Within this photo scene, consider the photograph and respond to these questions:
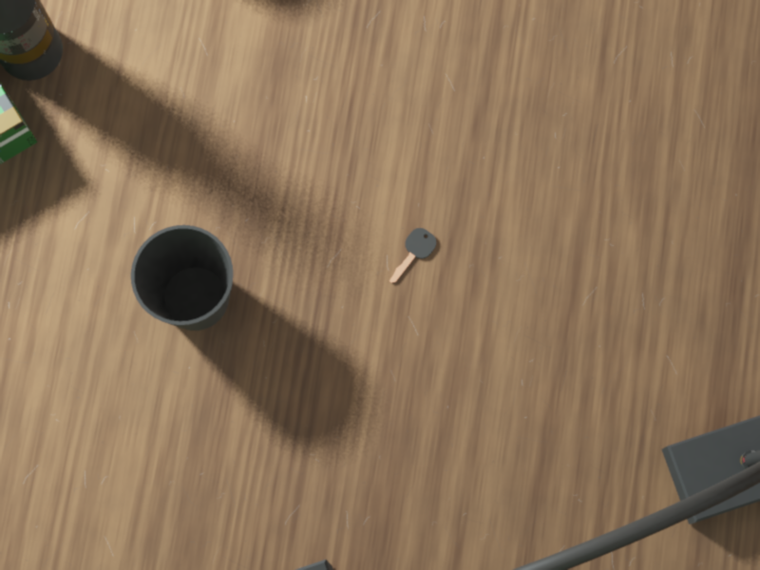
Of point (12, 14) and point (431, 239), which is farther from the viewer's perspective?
point (431, 239)

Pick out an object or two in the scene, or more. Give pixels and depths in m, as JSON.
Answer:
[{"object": "key", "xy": [415, 249], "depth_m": 1.361}]

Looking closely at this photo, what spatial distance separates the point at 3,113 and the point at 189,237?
205 mm

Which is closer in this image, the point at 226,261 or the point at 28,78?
the point at 226,261

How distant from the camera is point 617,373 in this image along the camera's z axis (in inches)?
52.75

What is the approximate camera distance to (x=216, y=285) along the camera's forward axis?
135.3cm

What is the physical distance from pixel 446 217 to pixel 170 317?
0.866 feet

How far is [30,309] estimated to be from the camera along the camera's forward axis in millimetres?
1353

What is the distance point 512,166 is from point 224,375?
32.3 cm

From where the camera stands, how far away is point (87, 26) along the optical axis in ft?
4.627

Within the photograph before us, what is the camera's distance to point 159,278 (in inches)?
52.28

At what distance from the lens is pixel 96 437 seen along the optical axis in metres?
1.328

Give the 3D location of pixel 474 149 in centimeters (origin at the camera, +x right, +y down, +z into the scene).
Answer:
(8.7, -12.4, 138.4)

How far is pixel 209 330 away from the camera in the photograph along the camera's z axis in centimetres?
134.8

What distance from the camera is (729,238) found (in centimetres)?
136.6

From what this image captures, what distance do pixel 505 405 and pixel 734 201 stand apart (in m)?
0.282

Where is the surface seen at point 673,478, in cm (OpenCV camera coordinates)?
(25.5, 16.8, 131.4)
